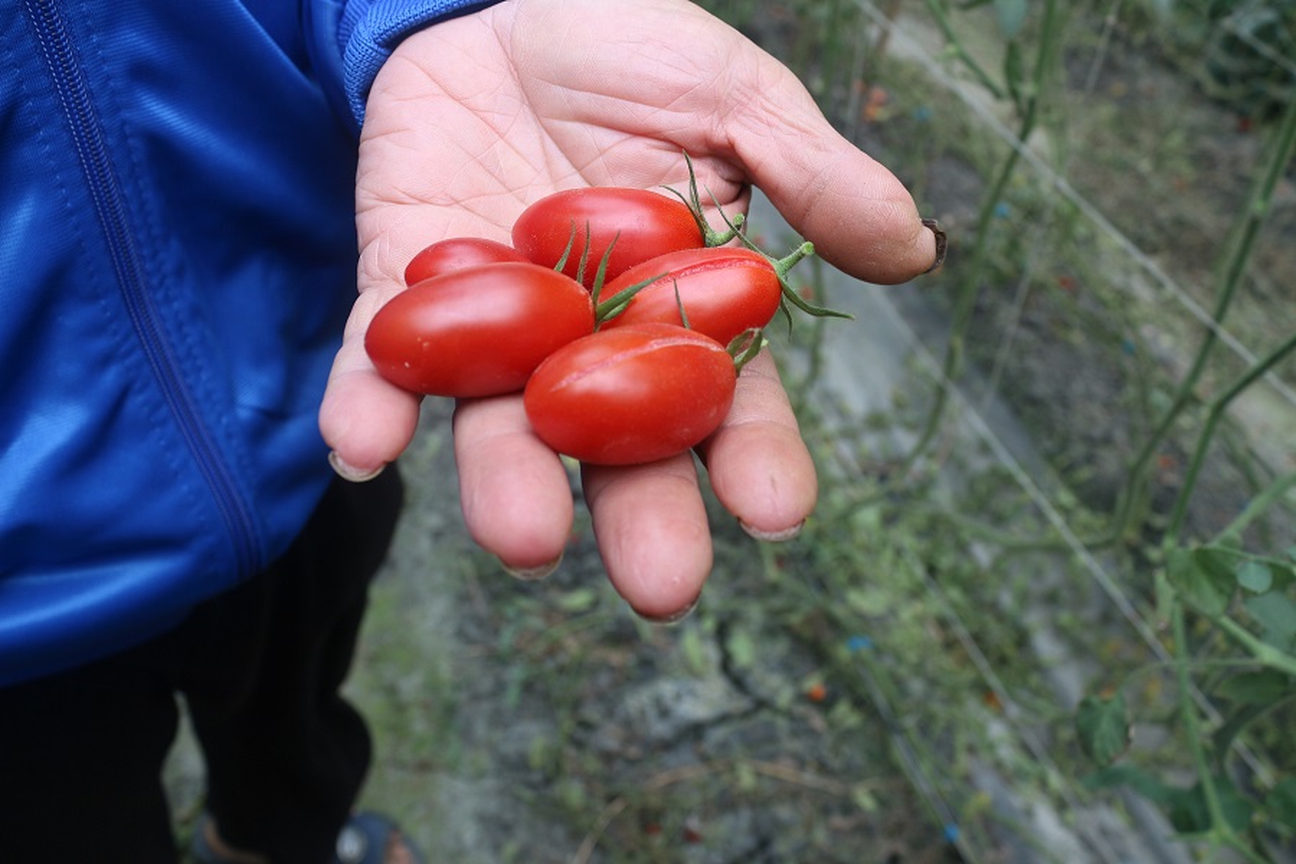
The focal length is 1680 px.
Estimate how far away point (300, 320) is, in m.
0.375
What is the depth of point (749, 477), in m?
0.309
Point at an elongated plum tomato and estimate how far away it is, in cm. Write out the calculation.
Pixel: (477, 329)
Edge pixels: (370, 354), (589, 303)
Span in pixels = √((589 − 370)² + (354 − 303)²) = 225 px
True span ≈ 4.3 cm
Depth = focal length × true span / span in pixels = 1680 × 4.3 / 225 = 32.1 cm
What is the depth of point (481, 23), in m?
0.383
